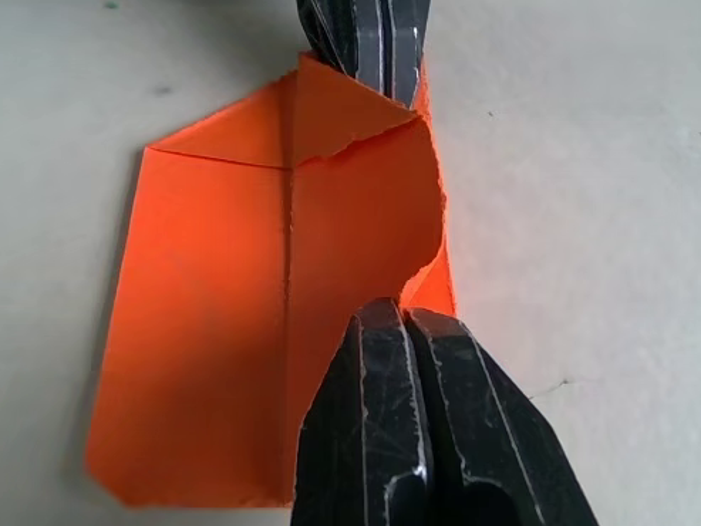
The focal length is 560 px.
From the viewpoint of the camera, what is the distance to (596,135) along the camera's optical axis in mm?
164

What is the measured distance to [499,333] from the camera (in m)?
0.127

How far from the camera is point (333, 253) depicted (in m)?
0.124

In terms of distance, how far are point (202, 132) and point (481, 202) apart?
2.89 inches

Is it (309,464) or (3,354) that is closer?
(309,464)

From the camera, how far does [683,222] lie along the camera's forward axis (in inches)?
5.98

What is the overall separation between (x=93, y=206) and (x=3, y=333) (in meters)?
0.032

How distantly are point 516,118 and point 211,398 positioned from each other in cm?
11.5

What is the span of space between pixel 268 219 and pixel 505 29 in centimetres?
10.9

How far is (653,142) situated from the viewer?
16.6cm

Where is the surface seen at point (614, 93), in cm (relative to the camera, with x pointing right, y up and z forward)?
(8.5, 5.4, 17.4)

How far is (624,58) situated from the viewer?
18.3 cm

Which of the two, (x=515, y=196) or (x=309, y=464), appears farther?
(x=515, y=196)

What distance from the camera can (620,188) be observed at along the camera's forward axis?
155 millimetres

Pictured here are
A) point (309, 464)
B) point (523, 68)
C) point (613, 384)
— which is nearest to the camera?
point (309, 464)

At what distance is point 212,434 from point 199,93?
0.289 feet

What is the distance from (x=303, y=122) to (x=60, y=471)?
0.093m

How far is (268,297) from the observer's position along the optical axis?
0.403 ft

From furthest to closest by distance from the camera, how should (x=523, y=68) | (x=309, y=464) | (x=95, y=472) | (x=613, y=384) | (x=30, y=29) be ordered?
(x=523, y=68), (x=30, y=29), (x=613, y=384), (x=95, y=472), (x=309, y=464)

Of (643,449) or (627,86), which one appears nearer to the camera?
(643,449)

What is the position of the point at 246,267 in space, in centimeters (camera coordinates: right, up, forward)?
(-2.3, -0.1, 12.5)

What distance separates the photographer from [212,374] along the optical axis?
0.112 m

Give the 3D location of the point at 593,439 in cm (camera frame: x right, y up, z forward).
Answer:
(5.2, -3.8, 11.8)
